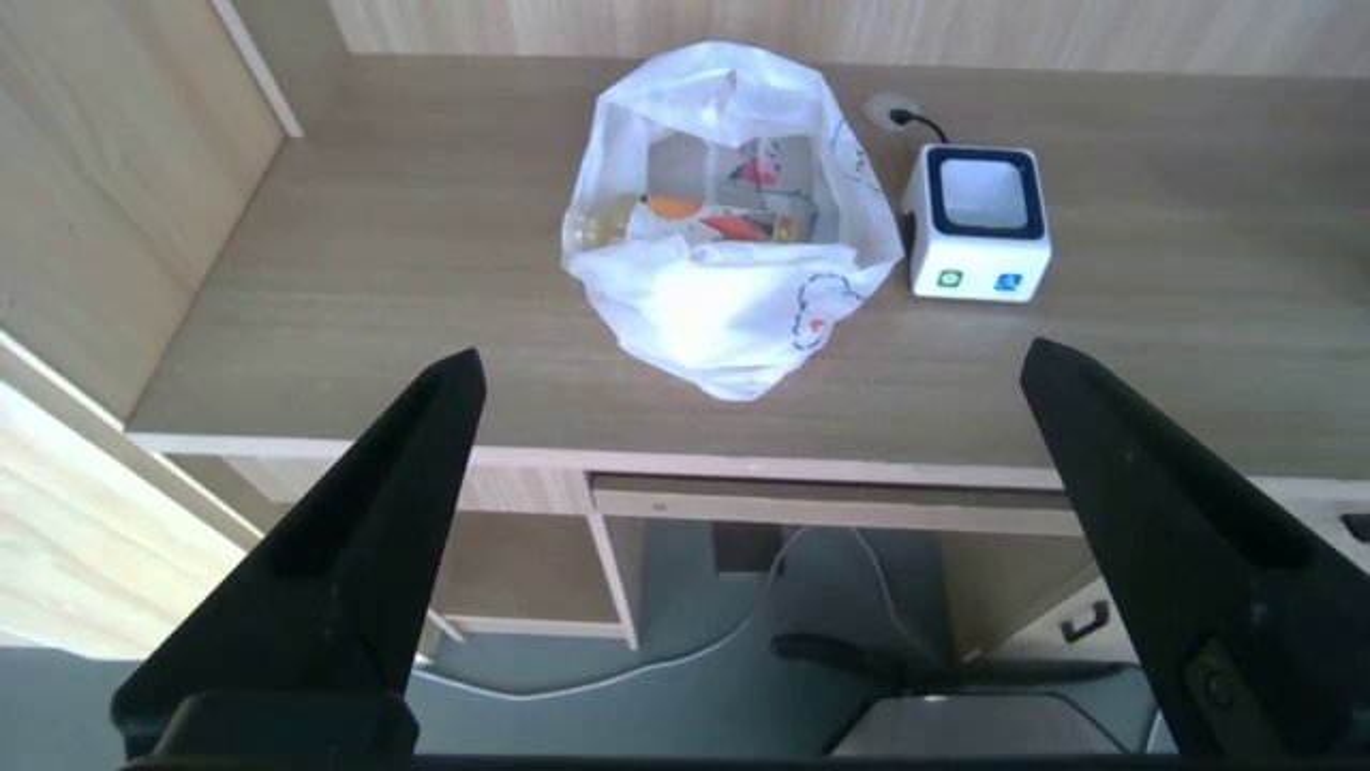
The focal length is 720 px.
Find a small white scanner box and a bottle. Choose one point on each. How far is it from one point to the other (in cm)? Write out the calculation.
Small white scanner box: at (972, 193), depth ≈ 54.9 cm
Bottle: at (638, 217), depth ≈ 53.0 cm
Gap in the image plane ≈ 25.8 cm
Depth gap = 54.9 − 53.0 = 1.9 cm
Total distance = √(gap in the image plane² + depth gap²) = √(25.8² + 1.9²) = 25.9 cm
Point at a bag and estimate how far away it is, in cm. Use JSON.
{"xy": [720, 131], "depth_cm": 63.2}
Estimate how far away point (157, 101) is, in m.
0.523
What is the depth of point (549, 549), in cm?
108.5
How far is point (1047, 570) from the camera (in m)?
0.820
